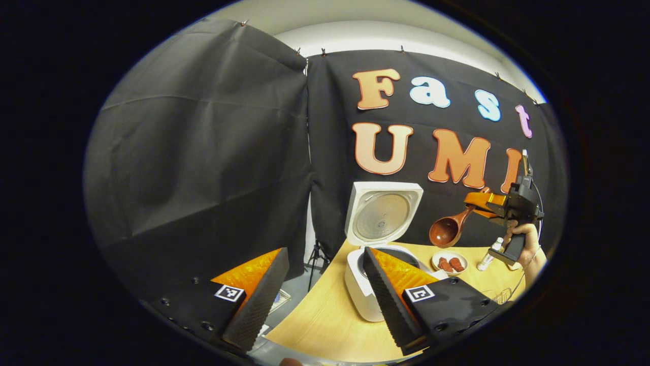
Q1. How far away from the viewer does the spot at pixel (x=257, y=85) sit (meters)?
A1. Approximately 0.586 m.

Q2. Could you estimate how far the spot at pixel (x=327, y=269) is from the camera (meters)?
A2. The depth is 0.603 m.

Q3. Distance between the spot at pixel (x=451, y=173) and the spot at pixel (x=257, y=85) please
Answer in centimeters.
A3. Roughly 107.8 cm in a straight line.

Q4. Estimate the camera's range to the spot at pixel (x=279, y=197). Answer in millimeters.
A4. Around 798 mm.

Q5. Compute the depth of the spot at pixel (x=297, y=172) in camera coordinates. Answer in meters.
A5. About 0.946 m.

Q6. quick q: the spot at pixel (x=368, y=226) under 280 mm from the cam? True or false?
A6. False

